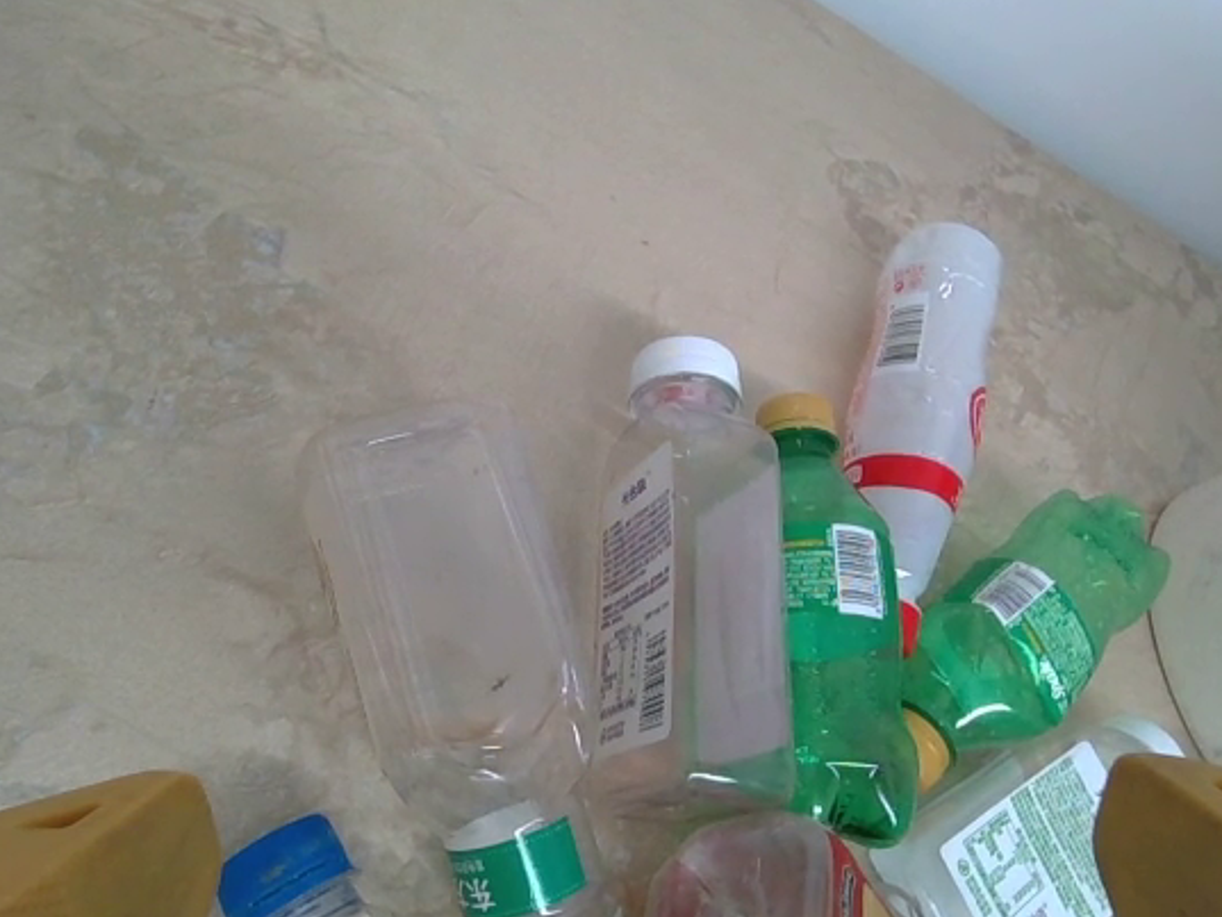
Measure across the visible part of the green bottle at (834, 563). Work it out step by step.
Physical size ≈ 15.8 cm
Endpoints: (820, 396), (859, 840)
Apparent size = √((859 − 820)² + (840 − 396)²) = 446 px
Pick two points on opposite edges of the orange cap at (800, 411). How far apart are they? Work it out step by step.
Physical size ≈ 2.8 cm
Endpoints: (759, 410), (834, 413)
Apparent size = √((834 − 759)² + (413 − 410)²) = 75 px
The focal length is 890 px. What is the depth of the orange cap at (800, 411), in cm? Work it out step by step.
Distance from the camera = focal length × physical size ÷ apparent size = 890 × 2.8 ÷ 75 = 33.2 cm
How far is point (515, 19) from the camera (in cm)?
41.5
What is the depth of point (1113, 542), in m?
0.361
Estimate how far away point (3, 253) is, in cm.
26.6
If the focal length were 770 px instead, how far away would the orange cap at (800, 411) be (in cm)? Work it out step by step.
Distance from the camera = focal length × physical size ÷ apparent size = 770 × 2.8 ÷ 75 = 28.7 cm
